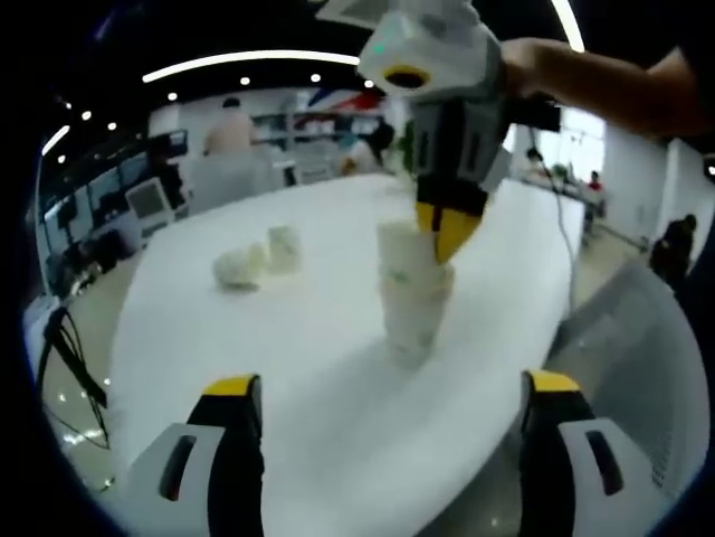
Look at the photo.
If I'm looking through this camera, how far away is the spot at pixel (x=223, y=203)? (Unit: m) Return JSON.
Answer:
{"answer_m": 0.908}
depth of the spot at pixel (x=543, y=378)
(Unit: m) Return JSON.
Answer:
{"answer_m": 0.088}
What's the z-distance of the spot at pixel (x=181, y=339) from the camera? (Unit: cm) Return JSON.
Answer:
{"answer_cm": 24.2}
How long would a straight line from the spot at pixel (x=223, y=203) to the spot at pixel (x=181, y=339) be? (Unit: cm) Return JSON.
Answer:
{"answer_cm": 91.6}
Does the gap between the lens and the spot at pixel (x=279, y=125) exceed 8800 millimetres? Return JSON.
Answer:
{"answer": false}
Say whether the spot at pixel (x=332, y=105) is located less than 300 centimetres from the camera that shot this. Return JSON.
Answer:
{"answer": false}
